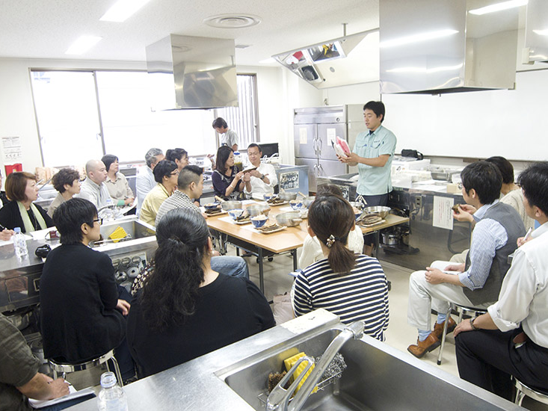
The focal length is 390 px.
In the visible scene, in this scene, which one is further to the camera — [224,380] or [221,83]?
[221,83]

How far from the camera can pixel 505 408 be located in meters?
1.01

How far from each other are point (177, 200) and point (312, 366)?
209 cm

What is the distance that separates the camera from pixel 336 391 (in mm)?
1393

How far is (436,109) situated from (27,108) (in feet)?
20.3

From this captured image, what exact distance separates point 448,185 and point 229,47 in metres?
3.16

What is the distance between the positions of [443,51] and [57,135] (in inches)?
219

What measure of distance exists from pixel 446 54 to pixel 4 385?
3304 millimetres

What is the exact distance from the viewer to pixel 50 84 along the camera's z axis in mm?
5891

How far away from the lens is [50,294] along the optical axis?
1863mm

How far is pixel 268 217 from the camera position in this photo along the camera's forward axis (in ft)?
11.9

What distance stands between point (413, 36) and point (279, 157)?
17.1 feet

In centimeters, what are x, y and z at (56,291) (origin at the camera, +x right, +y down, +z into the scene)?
(-105, 42, 186)

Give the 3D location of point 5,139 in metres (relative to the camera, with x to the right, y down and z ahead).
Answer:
(-3.88, -0.96, 5.55)

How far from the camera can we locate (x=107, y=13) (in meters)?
3.57

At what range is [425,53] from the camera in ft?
10.2

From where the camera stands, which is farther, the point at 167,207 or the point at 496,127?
the point at 496,127

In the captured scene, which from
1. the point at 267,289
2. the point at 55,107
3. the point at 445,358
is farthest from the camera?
the point at 55,107

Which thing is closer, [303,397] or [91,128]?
[303,397]

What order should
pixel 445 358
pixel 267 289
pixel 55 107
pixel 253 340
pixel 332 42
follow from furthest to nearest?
pixel 55 107, pixel 332 42, pixel 267 289, pixel 445 358, pixel 253 340

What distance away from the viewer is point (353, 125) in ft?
23.0

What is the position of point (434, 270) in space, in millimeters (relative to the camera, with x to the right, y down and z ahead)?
(991, 399, 2419)

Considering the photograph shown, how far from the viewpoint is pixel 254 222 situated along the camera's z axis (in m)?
3.27
